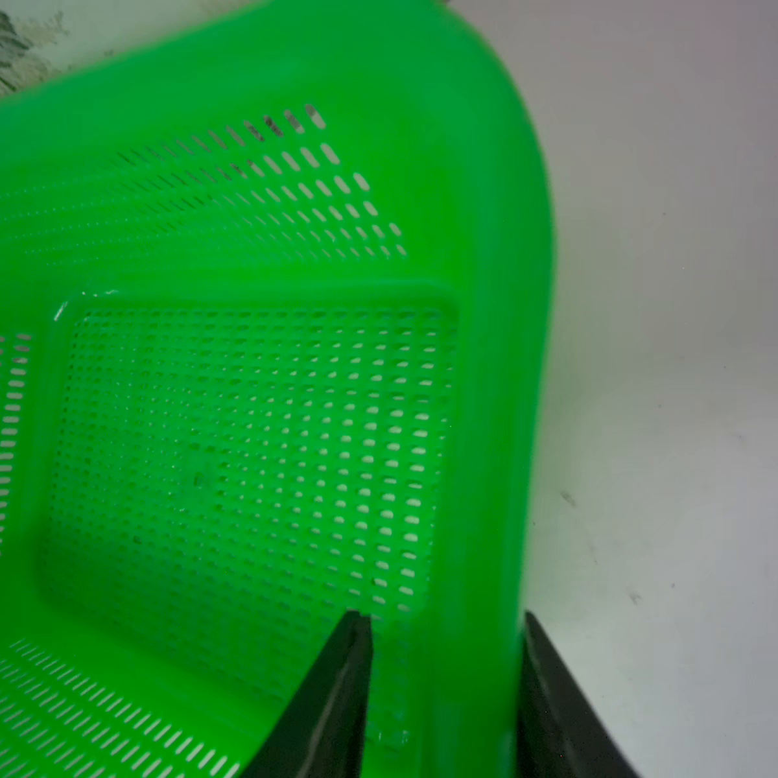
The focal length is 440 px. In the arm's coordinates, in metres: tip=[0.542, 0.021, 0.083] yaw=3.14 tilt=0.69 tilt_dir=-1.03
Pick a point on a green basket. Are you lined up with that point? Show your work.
Green basket: at (181, 295)
Going straight down, the gripper lands at: (432, 635)
Error right in the image ≈ -0.179 m
Error up in the image ≈ 0.112 m
Image right, in the arm's axes = (cos(yaw), sin(yaw)) = (cos(3.14), sin(3.14)) = (-1.000, 0.002)
Image up, in the arm's axes = (-sin(yaw), cos(yaw)) = (-0.002, -1.000)
Move = error right * image right + error up * image up = -0.179 * (-1.000, 0.002) + 0.112 * (-0.002, -1.000) = (0.179, -0.112) m
Target = tip + move = (0.542, 0.021) + (0.179, -0.112) = (0.721, -0.091) m
Distance to move = sqrt(0.179^2 + (-0.112)^2) = 0.211 m
Lined up (within 0.02 m)? 0.211 >= 0.02, so no
